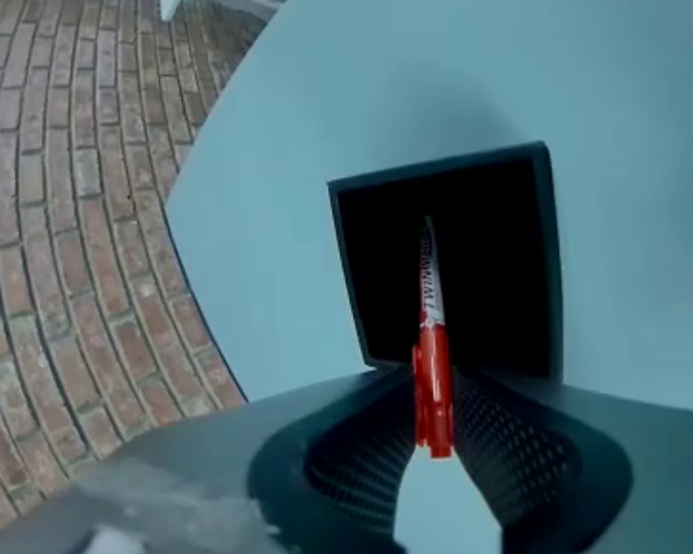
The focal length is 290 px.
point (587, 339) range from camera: 6.1 in
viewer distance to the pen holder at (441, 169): 3.1 in
